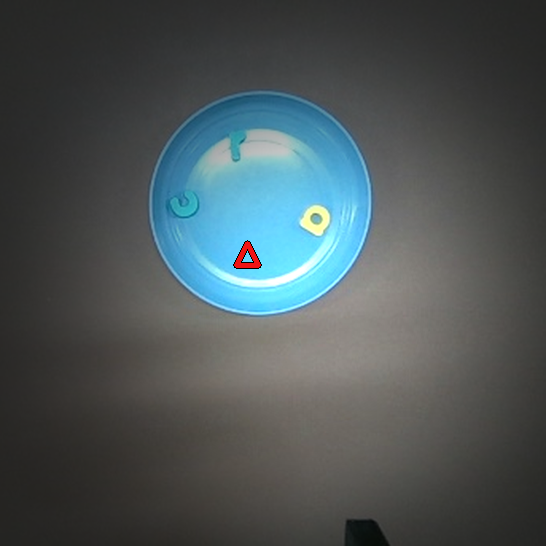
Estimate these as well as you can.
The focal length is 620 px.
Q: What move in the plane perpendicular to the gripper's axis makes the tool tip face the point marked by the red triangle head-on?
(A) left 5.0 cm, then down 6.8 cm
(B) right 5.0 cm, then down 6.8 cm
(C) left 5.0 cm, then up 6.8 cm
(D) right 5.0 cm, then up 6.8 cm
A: D
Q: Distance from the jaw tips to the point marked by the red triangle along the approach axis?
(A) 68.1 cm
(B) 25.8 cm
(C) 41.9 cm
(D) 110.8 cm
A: C
